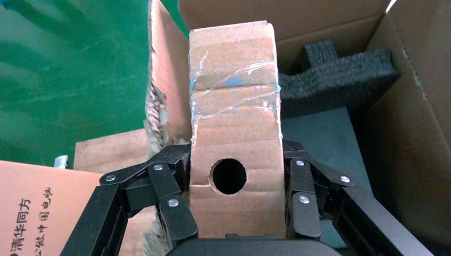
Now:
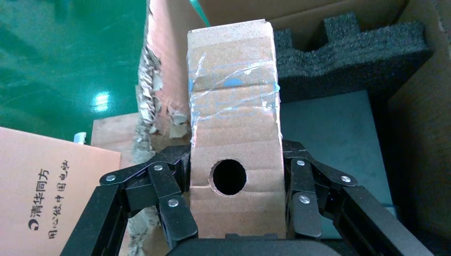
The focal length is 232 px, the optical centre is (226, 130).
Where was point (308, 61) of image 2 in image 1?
[294, 84]
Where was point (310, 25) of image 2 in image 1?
[292, 50]
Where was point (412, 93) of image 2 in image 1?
[386, 109]
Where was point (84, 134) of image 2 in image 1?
[65, 157]
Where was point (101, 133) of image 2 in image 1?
[84, 156]
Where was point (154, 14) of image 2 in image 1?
[156, 52]
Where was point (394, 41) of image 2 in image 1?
[368, 66]
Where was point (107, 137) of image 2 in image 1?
[90, 160]
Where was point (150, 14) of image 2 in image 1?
[153, 52]
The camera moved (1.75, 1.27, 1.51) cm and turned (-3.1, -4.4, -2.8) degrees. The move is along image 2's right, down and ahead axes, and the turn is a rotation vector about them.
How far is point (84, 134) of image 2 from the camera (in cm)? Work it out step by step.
Match in image 1: (65, 157)
Lens distortion: small
Corrected for the turn = (65, 157) rotated by (3.1, 4.4, 2.8) degrees = (90, 136)
Parallax in x = 90 - 84 = 6 px, too small to triangulate
Depth ≈ 111.3 cm
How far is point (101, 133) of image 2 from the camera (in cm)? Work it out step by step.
Match in image 1: (84, 156)
Lens distortion: small
Corrected for the turn = (84, 156) rotated by (3.1, 4.4, 2.8) degrees = (107, 136)
Parallax in x = 107 - 101 = 6 px, too small to triangulate
Depth ≈ 105.4 cm
